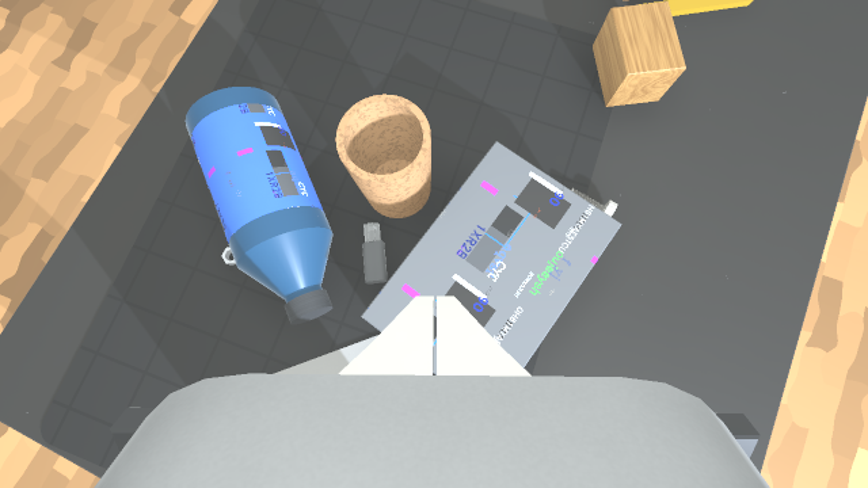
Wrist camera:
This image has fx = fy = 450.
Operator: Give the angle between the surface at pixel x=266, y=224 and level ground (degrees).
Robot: 4°.
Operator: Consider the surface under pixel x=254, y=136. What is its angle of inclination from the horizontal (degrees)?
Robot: 26°.
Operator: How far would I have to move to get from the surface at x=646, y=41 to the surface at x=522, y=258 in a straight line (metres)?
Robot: 0.20 m.
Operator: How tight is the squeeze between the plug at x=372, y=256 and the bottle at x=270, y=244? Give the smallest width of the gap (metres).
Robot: 0.02 m.
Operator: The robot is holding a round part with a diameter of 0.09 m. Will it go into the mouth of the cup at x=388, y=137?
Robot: No.
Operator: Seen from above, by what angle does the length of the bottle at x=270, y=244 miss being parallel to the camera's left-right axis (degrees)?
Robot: 65°.
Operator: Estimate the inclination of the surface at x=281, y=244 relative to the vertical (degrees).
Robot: 56°.
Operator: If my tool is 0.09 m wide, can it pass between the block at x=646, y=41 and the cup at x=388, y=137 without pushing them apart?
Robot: Yes.
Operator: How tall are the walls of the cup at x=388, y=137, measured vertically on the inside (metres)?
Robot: 0.08 m.
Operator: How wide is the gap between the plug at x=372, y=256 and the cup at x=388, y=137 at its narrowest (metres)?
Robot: 0.01 m.
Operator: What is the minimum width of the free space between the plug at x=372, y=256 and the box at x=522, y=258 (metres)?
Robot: 0.01 m.
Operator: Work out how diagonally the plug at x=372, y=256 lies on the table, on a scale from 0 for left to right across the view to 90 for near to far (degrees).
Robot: 83°.
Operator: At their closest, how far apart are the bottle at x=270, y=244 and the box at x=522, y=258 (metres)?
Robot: 0.03 m.
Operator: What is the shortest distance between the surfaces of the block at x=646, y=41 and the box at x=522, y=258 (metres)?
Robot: 0.11 m.
